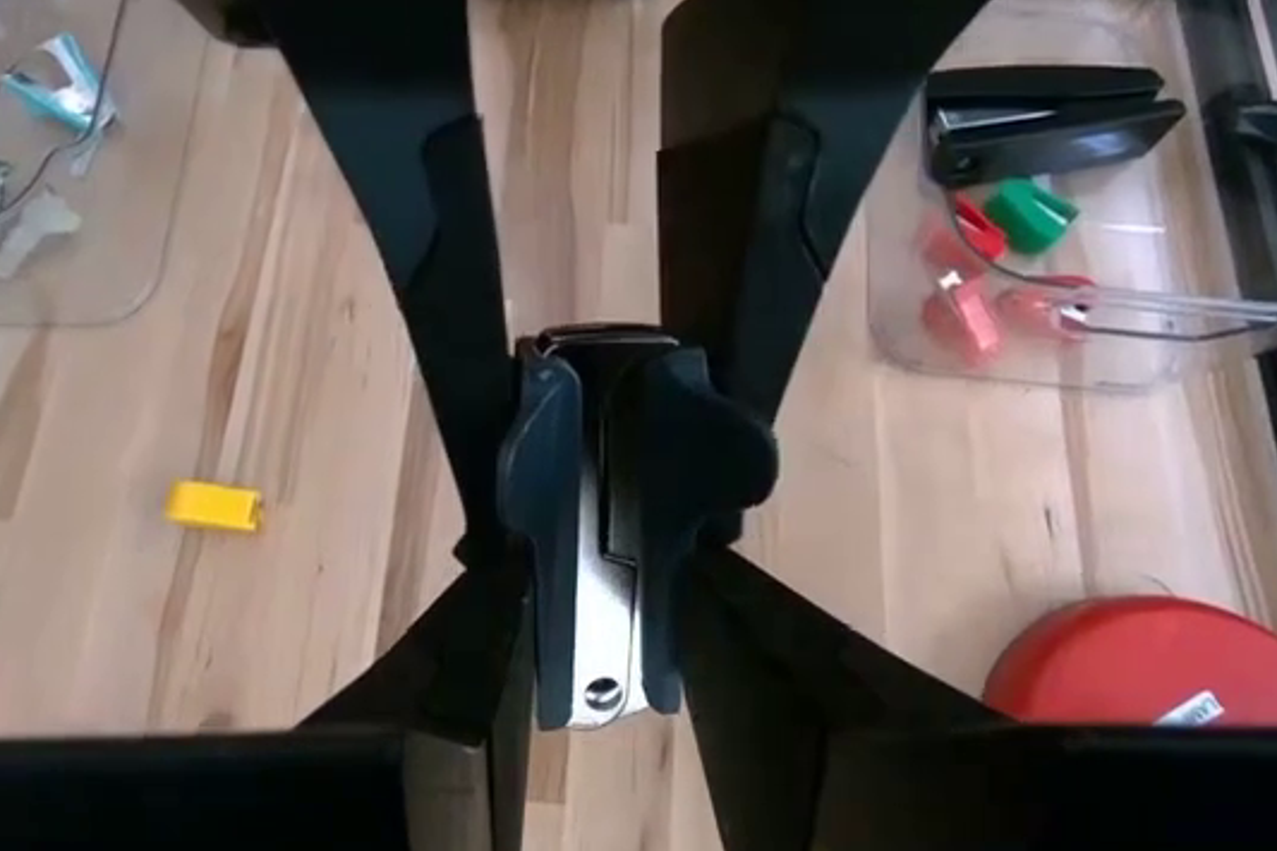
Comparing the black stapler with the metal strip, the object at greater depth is the black stapler.
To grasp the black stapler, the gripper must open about 2.1 in.
